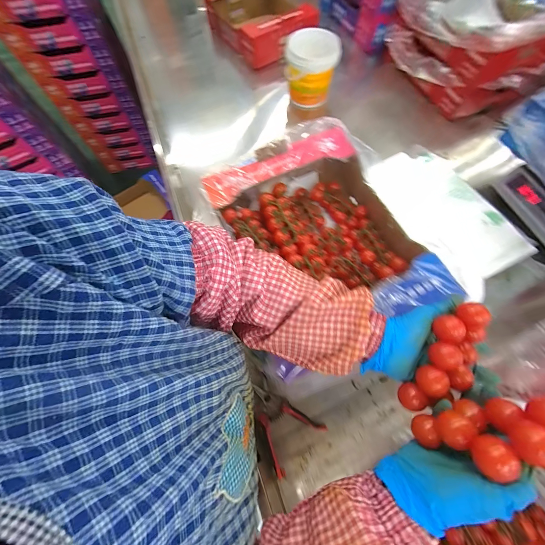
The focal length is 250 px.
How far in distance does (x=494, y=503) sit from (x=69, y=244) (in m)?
0.34

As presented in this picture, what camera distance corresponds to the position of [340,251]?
480 mm

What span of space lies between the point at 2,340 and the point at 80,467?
0.07 metres

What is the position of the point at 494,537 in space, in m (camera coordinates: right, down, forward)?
(0.326, 0.390, 0.363)

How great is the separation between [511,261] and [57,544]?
814 millimetres

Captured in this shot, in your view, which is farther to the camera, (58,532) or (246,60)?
(246,60)

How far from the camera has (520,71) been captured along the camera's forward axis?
74.3 centimetres

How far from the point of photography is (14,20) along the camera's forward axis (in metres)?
1.01

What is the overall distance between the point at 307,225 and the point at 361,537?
0.43m

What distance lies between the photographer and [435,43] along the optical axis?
0.76 meters

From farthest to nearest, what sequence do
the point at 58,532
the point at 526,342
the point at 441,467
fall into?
the point at 526,342 → the point at 441,467 → the point at 58,532

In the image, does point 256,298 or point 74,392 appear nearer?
point 74,392

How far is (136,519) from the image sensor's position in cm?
11.0

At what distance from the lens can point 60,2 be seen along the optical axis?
101.5 cm

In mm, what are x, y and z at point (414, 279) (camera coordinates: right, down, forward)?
(214, 10, 373)

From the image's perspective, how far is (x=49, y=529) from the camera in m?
0.09

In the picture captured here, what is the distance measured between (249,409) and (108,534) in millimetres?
233

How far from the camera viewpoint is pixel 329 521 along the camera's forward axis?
22.2 centimetres

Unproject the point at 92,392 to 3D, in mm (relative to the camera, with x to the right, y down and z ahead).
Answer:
(-93, 62, 128)

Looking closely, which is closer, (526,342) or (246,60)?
(526,342)

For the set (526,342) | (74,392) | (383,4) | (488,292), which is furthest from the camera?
(383,4)

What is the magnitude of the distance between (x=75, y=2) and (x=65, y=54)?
21.6 centimetres
